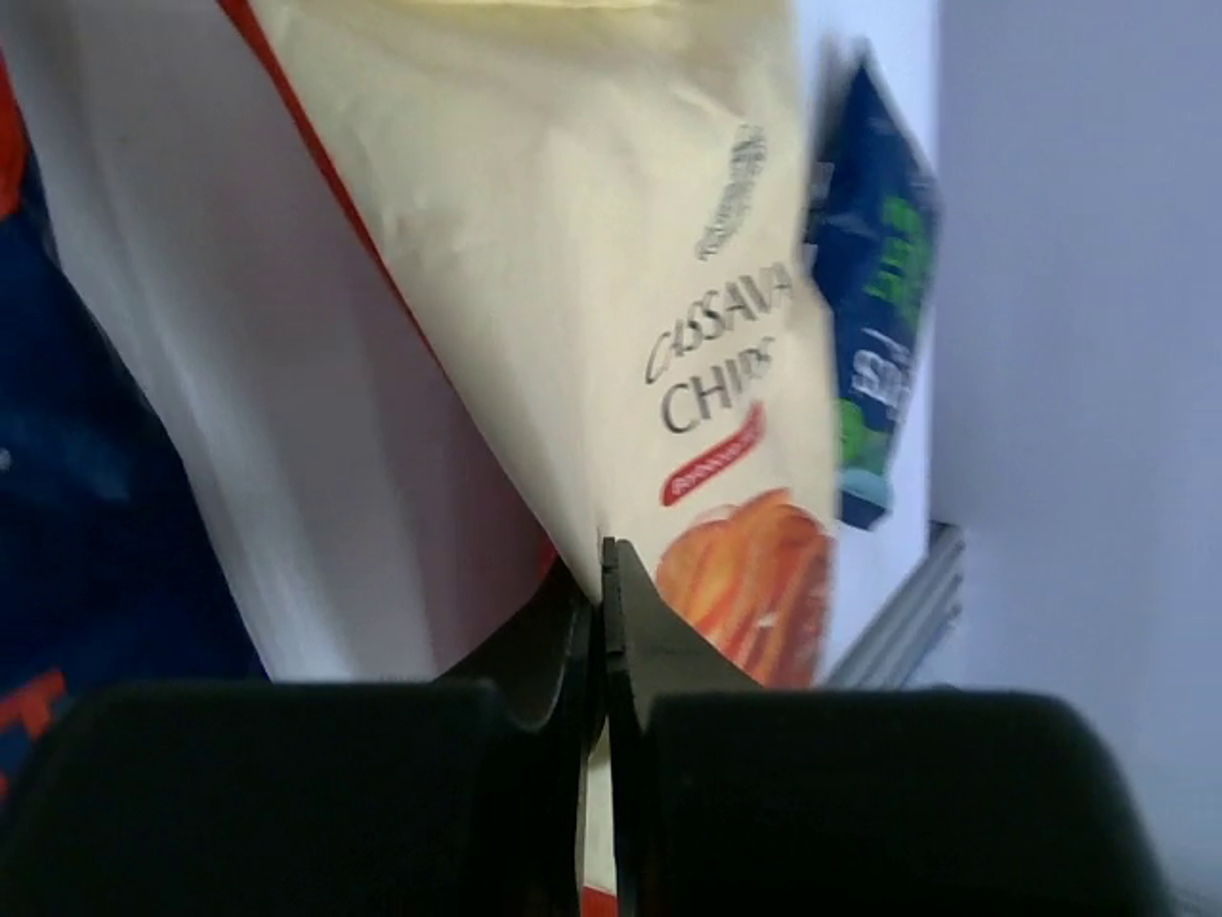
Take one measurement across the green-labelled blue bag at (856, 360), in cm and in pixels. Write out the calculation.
Real size ≈ 18.3 cm
Edge pixels: (840, 503), (888, 96)
Size in the image = √((888 − 840)² + (503 − 96)²) = 410 px
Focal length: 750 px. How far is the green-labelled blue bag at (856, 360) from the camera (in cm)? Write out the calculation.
Depth = focal length × real size / size in the image = 750 × 18.3 / 410 = 33.5 cm
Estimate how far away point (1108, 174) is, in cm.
44.5
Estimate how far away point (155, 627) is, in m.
0.126
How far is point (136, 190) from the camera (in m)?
0.130
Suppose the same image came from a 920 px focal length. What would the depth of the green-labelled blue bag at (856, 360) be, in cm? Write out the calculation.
Depth = focal length × real size / size in the image = 920 × 18.3 / 410 = 41.1 cm
